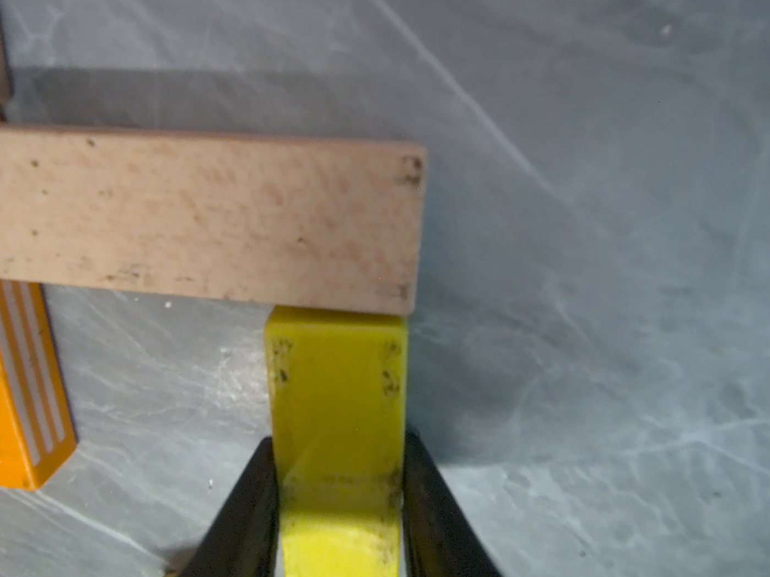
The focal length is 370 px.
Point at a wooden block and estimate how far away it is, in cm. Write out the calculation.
Position in the image: (276, 220)
Edges: (182, 294), (190, 133)
Span in the image = √((190 - 182)² + (294 - 133)²) = 161 px
True span ≈ 2.9 cm
Depth = focal length × true span / span in the image = 370 × 2.9 / 161 = 6.7 cm
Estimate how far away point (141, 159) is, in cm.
6.7
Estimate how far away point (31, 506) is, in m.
0.117
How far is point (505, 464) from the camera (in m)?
0.095
